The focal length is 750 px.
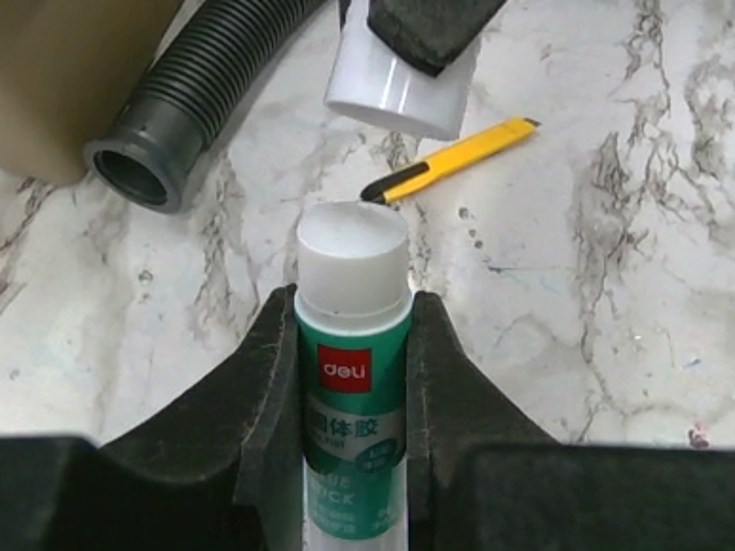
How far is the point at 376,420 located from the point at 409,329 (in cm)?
1.6

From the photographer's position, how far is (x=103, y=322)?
375mm

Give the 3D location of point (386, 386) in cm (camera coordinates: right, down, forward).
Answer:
(0.3, 1.8, 12.2)

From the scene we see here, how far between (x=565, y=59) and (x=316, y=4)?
15.5 cm

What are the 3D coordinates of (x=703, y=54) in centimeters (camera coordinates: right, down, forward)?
(20.4, -13.4, 43.2)

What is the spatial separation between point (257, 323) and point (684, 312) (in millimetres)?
297

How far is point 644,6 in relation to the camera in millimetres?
449

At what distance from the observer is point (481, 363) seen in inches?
14.12

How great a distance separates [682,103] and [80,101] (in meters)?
0.33

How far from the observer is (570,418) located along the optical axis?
1.136 ft

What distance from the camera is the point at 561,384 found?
0.35 metres

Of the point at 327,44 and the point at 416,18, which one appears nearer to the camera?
the point at 416,18

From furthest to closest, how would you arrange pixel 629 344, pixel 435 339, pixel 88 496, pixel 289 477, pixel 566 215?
pixel 566 215 → pixel 629 344 → pixel 435 339 → pixel 289 477 → pixel 88 496

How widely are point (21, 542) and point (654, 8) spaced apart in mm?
491

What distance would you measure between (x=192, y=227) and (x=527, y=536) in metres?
0.38

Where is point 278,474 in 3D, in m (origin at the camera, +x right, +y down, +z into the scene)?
(-0.010, 0.022, 0.084)

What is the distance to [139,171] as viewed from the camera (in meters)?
0.39

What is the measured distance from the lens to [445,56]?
9.3 centimetres

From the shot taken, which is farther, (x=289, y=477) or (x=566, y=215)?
(x=566, y=215)

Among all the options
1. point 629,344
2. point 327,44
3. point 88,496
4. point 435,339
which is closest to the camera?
point 88,496

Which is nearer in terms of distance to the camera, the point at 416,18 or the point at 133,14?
the point at 416,18

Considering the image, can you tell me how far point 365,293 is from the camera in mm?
113

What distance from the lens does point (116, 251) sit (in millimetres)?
391
